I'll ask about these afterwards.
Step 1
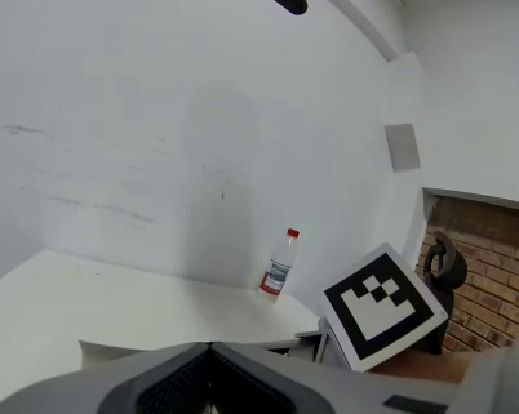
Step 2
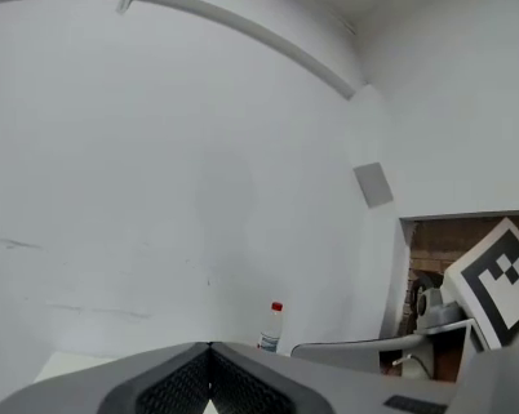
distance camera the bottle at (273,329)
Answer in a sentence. The bottle at (273,329) sits about 54.1 cm away.
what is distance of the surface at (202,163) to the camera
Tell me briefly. 61.7 cm or so.
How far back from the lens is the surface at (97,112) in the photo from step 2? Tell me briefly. About 45.6 cm.
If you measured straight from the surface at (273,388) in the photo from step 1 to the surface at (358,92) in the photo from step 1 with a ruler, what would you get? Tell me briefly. 110.7 cm or so.
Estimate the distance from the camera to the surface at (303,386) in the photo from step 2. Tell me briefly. Maybe 5.7 cm.
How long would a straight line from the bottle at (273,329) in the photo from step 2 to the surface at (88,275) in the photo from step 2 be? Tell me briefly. Just about 57.8 cm.
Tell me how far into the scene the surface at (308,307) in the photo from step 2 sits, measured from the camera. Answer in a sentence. The depth is 77.4 cm.
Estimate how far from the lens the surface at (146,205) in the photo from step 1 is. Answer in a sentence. It's about 44.8 cm away.
